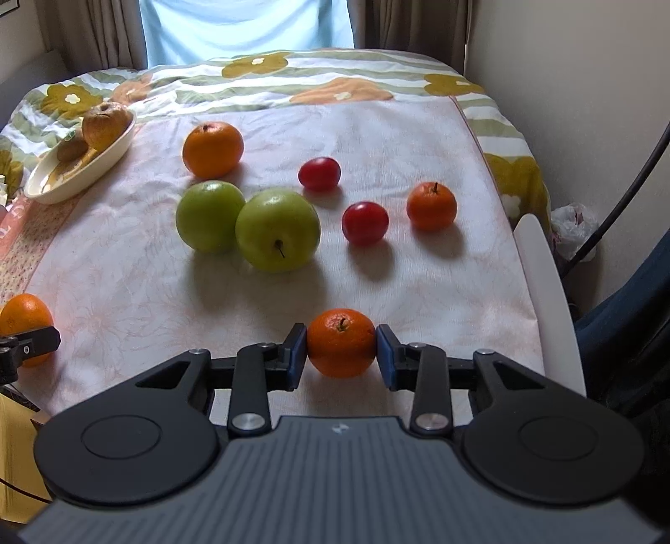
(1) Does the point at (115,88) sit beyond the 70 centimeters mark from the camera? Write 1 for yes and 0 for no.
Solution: 1
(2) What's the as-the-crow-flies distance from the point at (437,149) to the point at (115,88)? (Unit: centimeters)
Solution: 149.6 centimeters
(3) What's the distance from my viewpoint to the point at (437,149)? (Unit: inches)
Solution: 11.8 inches
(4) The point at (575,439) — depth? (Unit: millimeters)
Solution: 41 millimeters
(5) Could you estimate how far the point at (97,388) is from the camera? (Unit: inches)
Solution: 5.9 inches
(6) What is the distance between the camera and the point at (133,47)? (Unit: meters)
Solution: 1.117 meters
